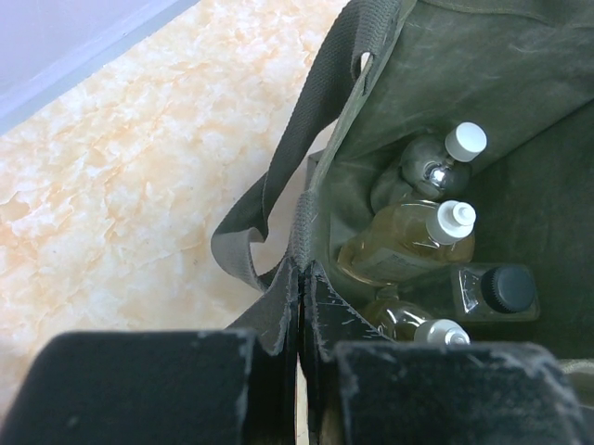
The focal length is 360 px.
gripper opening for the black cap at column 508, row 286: 3.8 cm
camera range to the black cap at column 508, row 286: 25.1 cm
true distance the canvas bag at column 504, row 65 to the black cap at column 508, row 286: 16.7 cm
